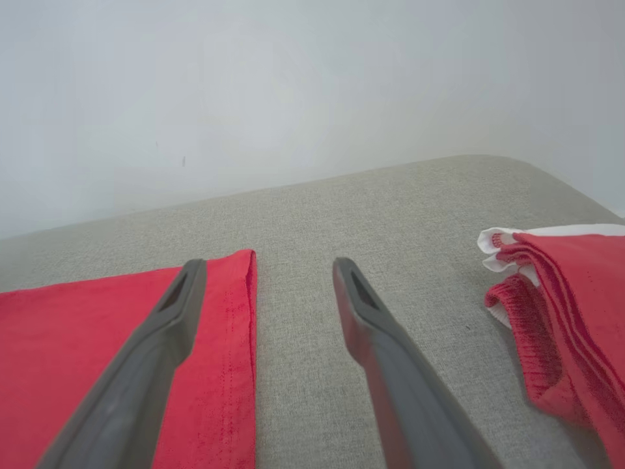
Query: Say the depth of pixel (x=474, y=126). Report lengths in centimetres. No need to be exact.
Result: 53 cm
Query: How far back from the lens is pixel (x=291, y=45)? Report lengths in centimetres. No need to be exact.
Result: 43 cm
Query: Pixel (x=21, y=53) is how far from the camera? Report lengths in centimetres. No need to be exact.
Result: 38 cm
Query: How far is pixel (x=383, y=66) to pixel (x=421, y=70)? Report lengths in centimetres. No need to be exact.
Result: 6 cm
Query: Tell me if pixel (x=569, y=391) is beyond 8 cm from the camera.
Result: yep
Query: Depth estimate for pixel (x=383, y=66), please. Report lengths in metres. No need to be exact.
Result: 0.46 m
